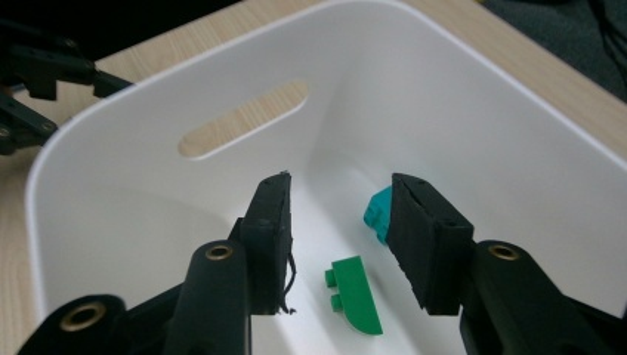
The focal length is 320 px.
Input: Given 490 millimeters, is the spot at (73, 56) nearer the camera than that? Write 1 for yes and 0 for no.
Output: 1
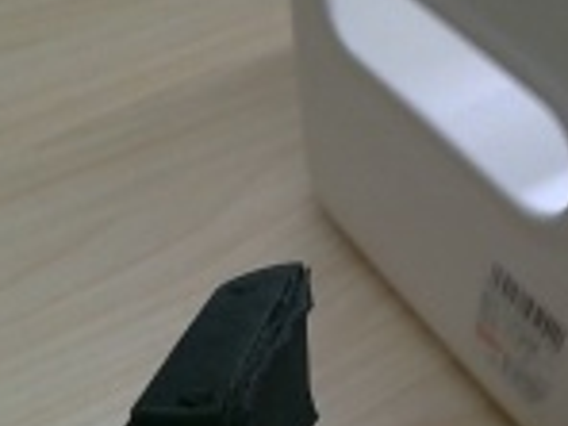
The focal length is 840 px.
Input: Given 140 millimeters, is the spot at (497, 82) nearer the camera than that? Write 1 for yes and 0 for no.
Output: 0
